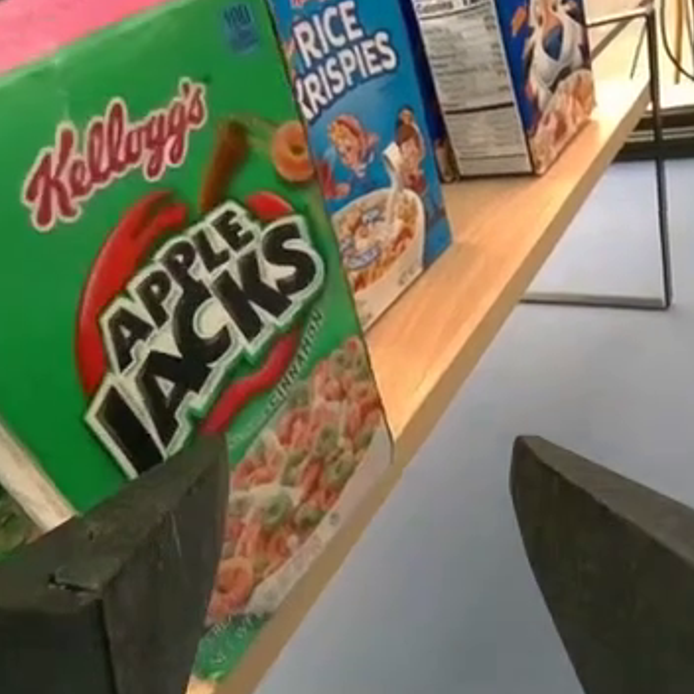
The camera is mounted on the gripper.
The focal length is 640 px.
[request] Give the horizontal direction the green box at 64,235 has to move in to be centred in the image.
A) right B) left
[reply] A) right
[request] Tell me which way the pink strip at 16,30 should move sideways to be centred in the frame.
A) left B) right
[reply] B) right
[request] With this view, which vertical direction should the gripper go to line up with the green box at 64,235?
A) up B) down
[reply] A) up
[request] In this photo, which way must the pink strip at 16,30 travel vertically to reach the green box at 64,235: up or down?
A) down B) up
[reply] A) down
